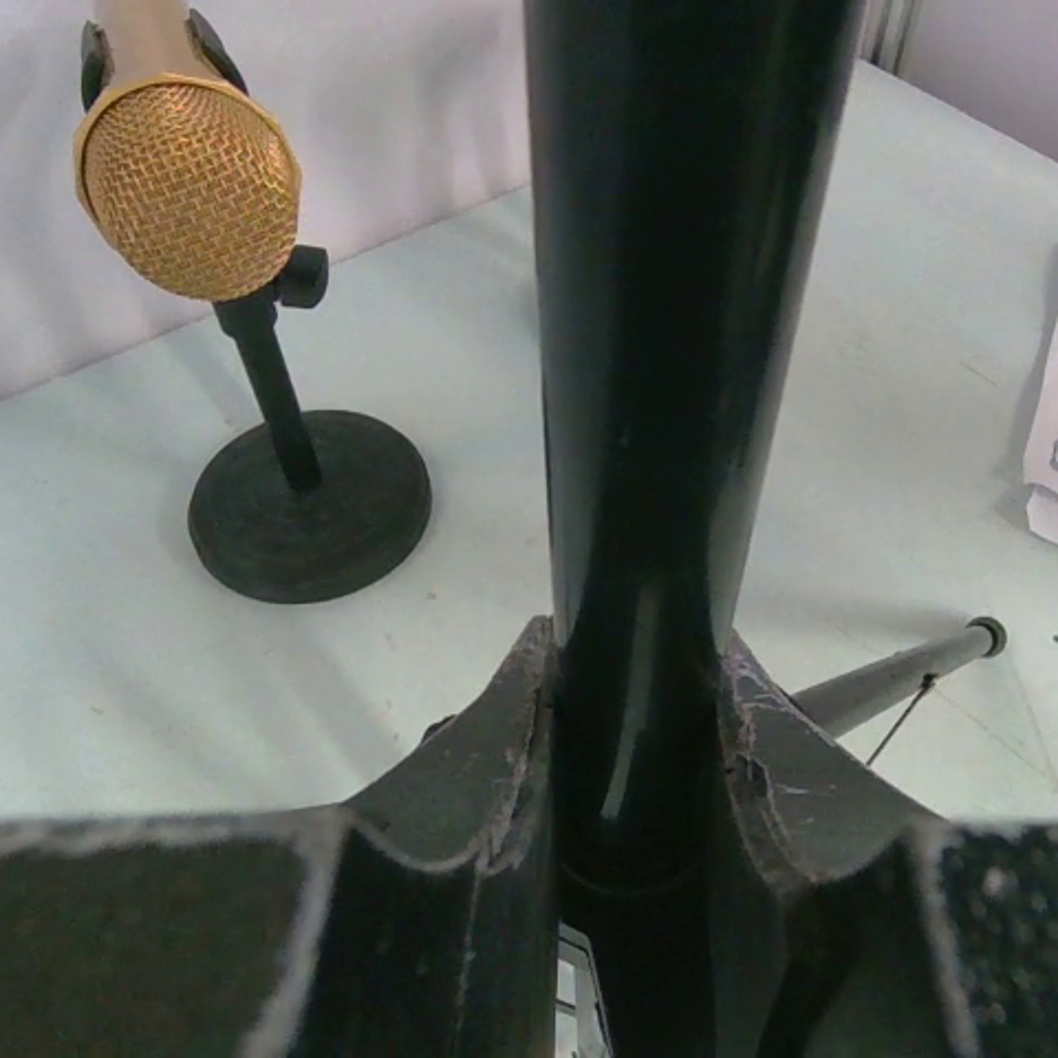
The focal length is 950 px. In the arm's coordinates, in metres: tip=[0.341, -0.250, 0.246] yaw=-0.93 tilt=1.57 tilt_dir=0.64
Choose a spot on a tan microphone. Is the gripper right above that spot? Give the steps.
Tan microphone: pixel (186, 166)
Spot straight below the gripper: (620, 1011)
Gap right in the image ≈ -0.105 m
Gap up in the image ≈ 0.114 m
Image right, in the arm's axes = (cos(yaw), sin(yaw)) = (cos(-0.93), sin(-0.93)) = (0.598, -0.802)
Image up, in the arm's axes = (-sin(yaw), cos(yaw)) = (0.802, 0.598)
Move = gap right * image right + gap up * image up = -0.105 * (0.598, -0.802) + 0.114 * (0.802, 0.598) = (0.029, 0.152) m
New position = tip + move = (0.341, -0.250) + (0.029, 0.152) = (0.370, -0.098) m
Length of the move = sqrt(0.029^2 + 0.152^2) = 0.155 m
Lined up (within 0.02 m)? 0.155 >= 0.02, so no
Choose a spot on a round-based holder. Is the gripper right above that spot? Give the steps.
Round-based holder: pixel (289, 545)
Spot straight below the gripper: (620, 1011)
Gap right in the image ≈ -0.156 m
Gap up in the image ≈ 0.189 m
Image right, in the arm's axes = (cos(yaw), sin(yaw)) = (cos(-0.93), sin(-0.93)) = (0.598, -0.802)
Image up, in the arm's axes = (-sin(yaw), cos(yaw)) = (0.802, 0.598)
Move = gap right * image right + gap up * image up = -0.156 * (0.598, -0.802) + 0.189 * (0.802, 0.598) = (0.058, 0.238) m
New position = tip + move = (0.341, -0.250) + (0.058, 0.238) = (0.399, -0.012) m
Length of the move = sqrt(0.058^2 + 0.238^2) = 0.245 m
Lined up (within 0.02 m)? 0.245 >= 0.02, so no
